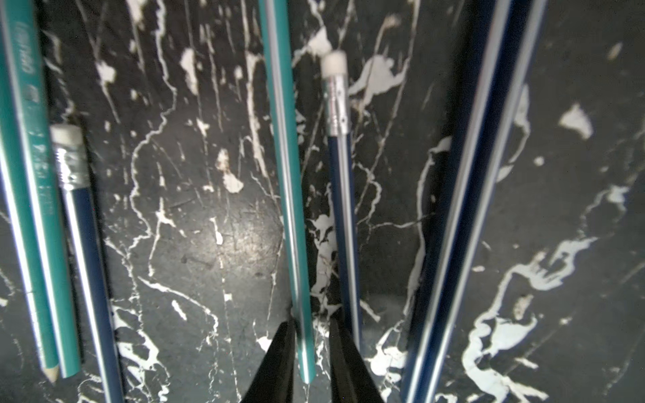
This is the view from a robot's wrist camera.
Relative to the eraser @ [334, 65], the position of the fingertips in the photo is lower.
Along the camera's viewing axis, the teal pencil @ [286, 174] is 7.3 cm out.
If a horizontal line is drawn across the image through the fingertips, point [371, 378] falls below it.
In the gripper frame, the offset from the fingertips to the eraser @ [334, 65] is 0.5 cm right, 9.2 cm up and 0.8 cm forward.
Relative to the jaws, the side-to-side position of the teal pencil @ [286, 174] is 0.9 cm left.
